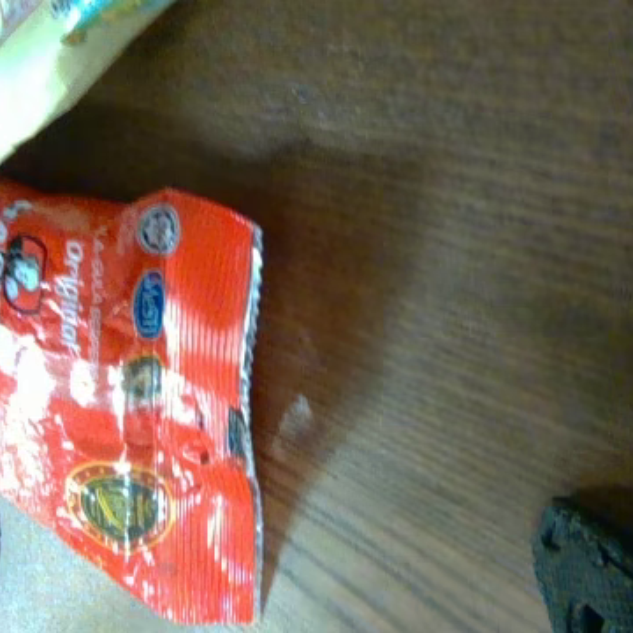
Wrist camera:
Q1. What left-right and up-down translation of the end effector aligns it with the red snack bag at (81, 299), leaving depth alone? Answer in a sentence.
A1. Before approaching the red snack bag at (81, 299), the arm must first move 4.0 cm left and 2.3 cm up.

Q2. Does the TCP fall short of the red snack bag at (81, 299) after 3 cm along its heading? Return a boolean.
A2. True

